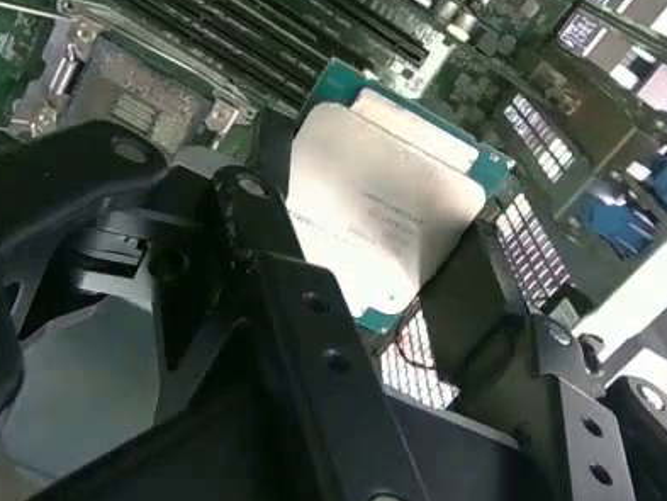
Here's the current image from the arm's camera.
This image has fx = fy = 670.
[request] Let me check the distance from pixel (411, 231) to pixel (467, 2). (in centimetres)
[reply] 18.9 centimetres.
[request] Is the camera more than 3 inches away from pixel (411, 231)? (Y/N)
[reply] Y.
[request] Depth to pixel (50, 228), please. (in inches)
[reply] 3.3 inches.
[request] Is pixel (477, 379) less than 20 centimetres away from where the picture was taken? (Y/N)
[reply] Y.
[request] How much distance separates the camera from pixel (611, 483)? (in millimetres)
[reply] 85 millimetres.
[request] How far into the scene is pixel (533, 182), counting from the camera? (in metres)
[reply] 0.255 metres.
